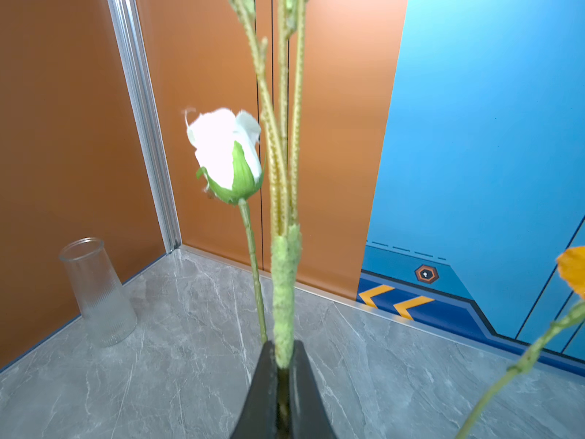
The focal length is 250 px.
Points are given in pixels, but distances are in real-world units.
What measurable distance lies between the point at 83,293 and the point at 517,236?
80.3cm

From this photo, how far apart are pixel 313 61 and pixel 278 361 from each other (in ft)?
1.68

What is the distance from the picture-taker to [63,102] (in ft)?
1.63

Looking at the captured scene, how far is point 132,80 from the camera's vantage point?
604 mm

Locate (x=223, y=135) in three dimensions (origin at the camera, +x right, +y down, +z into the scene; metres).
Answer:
(-0.043, -0.049, 0.150)

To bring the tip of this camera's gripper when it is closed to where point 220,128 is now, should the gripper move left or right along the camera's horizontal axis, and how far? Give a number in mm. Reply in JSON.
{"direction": "left", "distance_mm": 40}

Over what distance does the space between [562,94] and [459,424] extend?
0.50 m

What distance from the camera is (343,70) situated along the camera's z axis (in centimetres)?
45.7

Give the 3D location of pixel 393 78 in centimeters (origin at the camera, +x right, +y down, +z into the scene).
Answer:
(17.7, -23.2, 43.3)

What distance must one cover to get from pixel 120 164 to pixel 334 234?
1.916ft

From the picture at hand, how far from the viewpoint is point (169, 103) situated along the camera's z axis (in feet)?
2.09

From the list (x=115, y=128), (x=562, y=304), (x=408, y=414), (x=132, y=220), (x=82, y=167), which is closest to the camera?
(x=408, y=414)

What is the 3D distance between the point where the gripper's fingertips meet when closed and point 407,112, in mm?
469

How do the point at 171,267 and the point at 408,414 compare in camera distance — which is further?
the point at 171,267

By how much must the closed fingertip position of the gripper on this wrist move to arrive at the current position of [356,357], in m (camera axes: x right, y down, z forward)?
(0.131, 0.209, 0.409)

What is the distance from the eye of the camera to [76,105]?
0.52 metres

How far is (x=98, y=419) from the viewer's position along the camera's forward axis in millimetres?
396

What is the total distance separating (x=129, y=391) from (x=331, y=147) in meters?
0.57

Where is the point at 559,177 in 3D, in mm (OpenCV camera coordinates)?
(425, -64, 407)

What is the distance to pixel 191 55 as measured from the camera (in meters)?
0.56

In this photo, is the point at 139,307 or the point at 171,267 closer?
the point at 139,307

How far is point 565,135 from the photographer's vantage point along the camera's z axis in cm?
38.4

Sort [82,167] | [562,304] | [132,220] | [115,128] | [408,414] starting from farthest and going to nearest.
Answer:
[132,220] → [115,128] → [82,167] → [562,304] → [408,414]

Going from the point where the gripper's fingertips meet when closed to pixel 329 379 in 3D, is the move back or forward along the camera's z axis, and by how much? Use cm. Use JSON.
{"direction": "forward", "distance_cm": 37.0}

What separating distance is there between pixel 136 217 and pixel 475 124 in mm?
832

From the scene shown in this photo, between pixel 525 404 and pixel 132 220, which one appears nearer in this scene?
pixel 525 404

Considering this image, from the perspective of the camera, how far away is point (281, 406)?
77mm
